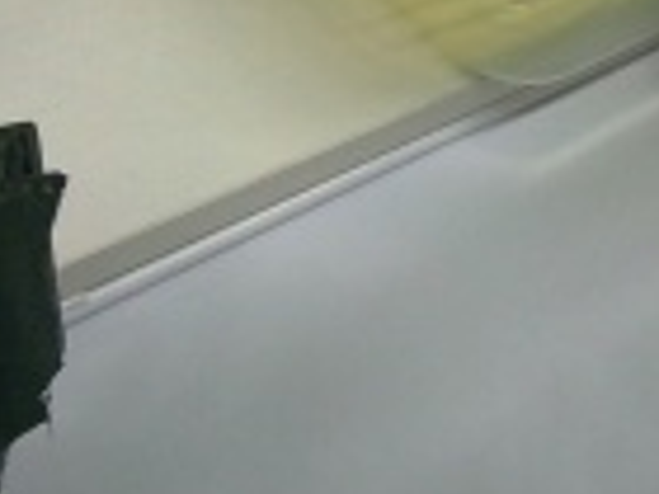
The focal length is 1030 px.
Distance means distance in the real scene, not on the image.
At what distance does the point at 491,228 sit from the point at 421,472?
0.168 feet

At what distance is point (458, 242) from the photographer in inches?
7.39

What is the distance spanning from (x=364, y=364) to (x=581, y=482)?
0.039 metres

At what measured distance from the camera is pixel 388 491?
158 mm

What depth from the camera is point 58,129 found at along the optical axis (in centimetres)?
17.1

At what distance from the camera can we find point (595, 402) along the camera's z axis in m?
0.171

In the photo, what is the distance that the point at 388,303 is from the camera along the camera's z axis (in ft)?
0.584

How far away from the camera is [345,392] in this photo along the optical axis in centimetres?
16.7

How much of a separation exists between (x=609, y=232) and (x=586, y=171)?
0.015 metres

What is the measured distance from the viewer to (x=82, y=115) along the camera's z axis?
0.173 m

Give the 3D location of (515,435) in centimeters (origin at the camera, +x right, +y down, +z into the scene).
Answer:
(3.0, 3.0, 16.6)

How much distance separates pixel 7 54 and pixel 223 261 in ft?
0.167

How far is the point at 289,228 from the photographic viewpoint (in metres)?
0.184

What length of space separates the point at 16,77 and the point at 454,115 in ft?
0.258

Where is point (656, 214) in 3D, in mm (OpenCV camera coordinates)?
(66, -7, 199)

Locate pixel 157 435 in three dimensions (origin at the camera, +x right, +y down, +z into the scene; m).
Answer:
(-0.024, 0.027, 0.159)

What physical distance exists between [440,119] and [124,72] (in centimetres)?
5.8

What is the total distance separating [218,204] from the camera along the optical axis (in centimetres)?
17.0

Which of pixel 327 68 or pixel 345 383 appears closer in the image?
pixel 345 383
